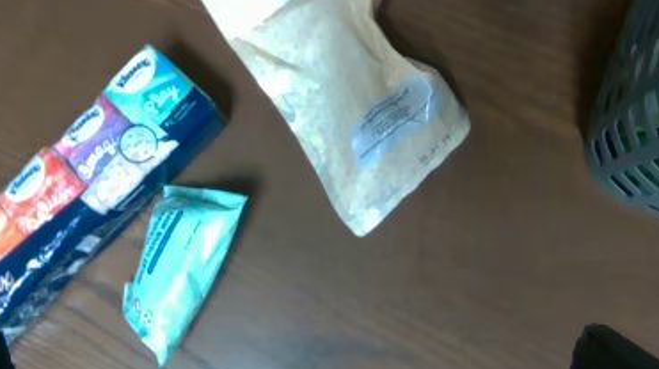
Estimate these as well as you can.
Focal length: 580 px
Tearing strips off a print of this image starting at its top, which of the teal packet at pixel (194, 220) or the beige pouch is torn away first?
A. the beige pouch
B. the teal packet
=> A
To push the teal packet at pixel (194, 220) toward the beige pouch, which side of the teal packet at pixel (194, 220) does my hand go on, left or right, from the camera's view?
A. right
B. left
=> B
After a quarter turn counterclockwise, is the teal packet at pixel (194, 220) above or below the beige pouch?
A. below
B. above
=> A
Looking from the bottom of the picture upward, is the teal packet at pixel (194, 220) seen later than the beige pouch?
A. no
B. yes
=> A
